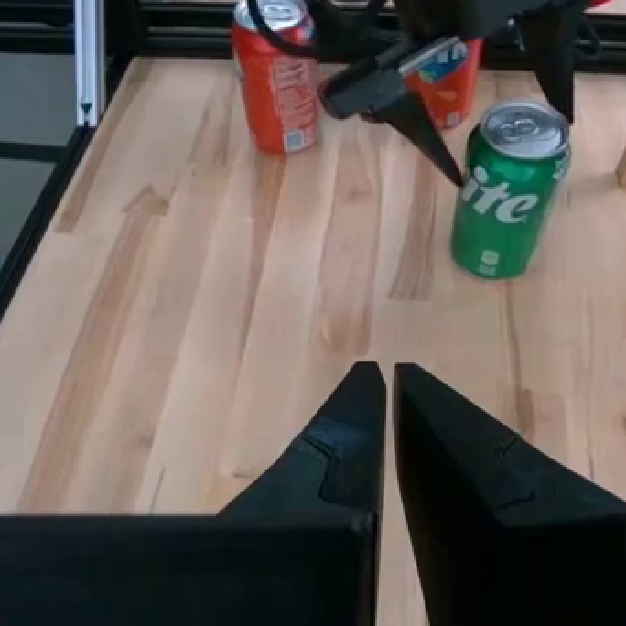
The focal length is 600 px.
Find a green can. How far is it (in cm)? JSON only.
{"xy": [518, 141], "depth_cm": 35.5}
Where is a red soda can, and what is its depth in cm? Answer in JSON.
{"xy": [442, 79], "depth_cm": 49.2}
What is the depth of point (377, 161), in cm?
52.1
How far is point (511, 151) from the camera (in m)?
0.352
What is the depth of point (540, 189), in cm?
36.3
